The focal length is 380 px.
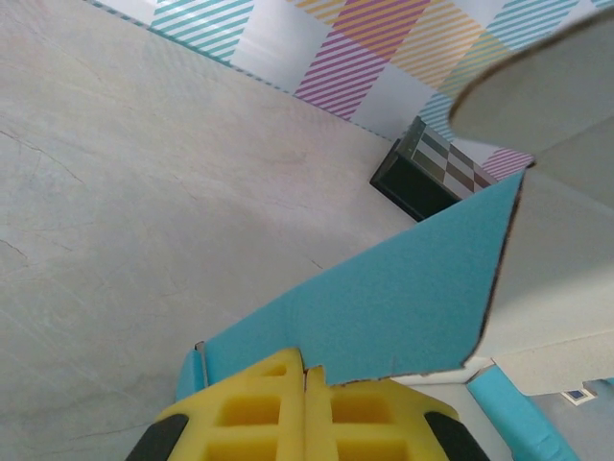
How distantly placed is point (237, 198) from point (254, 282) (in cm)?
7.0

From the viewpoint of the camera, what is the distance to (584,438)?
0.927 ft

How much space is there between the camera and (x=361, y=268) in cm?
8.1

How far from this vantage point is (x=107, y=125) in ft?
0.782

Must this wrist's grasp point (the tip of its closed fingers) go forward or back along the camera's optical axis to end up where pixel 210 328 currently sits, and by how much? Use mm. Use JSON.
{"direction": "forward", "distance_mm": 87}

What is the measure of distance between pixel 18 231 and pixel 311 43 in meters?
0.371

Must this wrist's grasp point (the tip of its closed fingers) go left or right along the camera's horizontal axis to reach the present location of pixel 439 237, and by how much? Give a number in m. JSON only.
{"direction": "right", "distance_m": 0.024}

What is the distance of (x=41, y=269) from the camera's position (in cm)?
15.7

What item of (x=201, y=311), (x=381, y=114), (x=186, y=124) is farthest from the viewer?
(x=381, y=114)

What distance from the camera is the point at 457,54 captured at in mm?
478

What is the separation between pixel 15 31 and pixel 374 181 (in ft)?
1.021

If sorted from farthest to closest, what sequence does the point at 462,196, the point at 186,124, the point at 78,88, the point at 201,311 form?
the point at 462,196, the point at 186,124, the point at 78,88, the point at 201,311

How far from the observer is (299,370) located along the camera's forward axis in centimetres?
7.9

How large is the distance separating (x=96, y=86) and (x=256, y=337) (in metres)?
0.238

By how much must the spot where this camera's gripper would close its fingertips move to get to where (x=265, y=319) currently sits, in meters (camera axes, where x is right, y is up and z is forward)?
(-0.011, 0.010, 0.015)

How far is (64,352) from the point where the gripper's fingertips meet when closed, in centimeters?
10.3

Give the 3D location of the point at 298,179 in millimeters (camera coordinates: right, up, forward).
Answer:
(-2, 44, 318)

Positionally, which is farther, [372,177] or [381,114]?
[381,114]

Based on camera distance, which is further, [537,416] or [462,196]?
[462,196]

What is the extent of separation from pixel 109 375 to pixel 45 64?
0.217 meters

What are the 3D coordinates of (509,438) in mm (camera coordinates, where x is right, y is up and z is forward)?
(127, -125, 226)

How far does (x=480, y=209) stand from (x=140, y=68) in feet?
1.044

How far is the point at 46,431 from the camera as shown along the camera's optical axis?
123 mm

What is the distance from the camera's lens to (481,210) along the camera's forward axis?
0.062 meters

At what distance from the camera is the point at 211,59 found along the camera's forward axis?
39.0 centimetres

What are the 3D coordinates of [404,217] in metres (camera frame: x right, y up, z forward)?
(0.103, 0.014, 0.376)

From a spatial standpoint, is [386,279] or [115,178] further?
[115,178]
